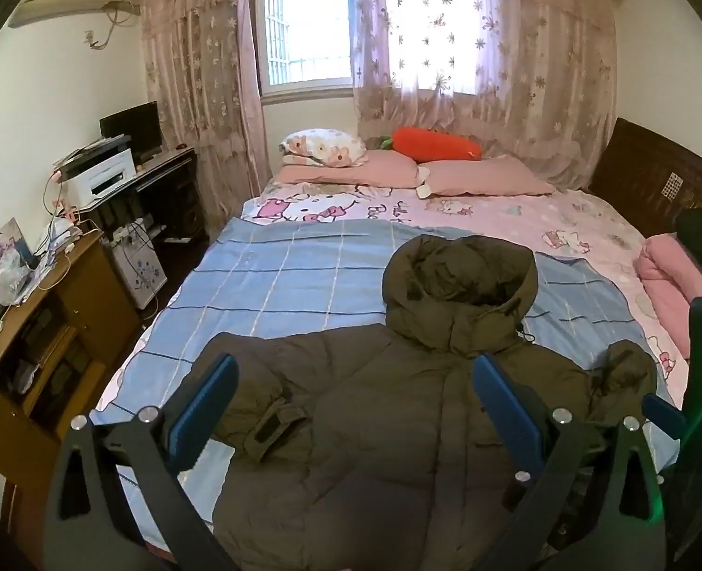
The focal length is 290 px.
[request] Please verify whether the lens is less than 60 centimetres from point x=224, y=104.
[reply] no
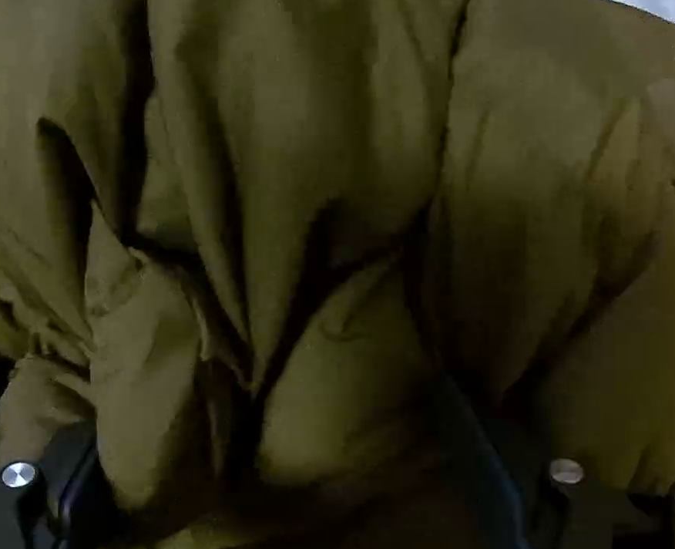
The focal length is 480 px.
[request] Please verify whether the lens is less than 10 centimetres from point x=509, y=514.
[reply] yes
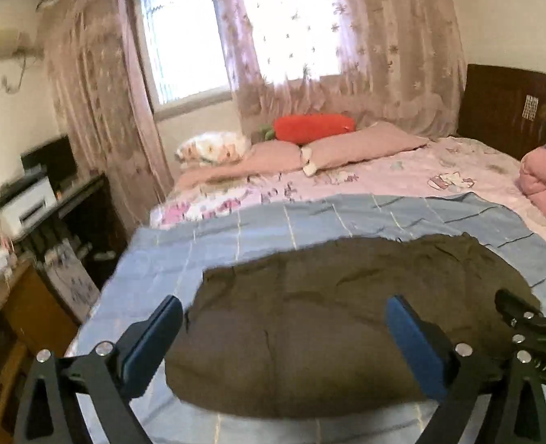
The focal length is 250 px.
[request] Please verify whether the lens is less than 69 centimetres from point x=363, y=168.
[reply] no
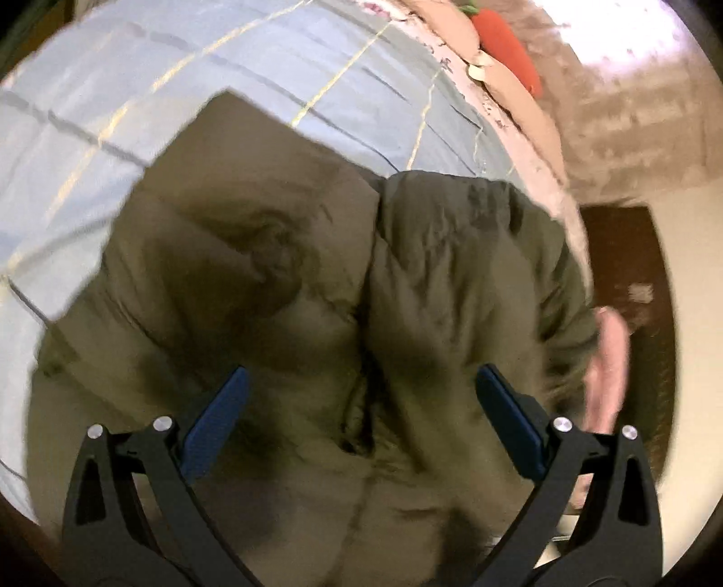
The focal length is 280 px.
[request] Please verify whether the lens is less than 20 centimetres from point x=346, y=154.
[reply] no
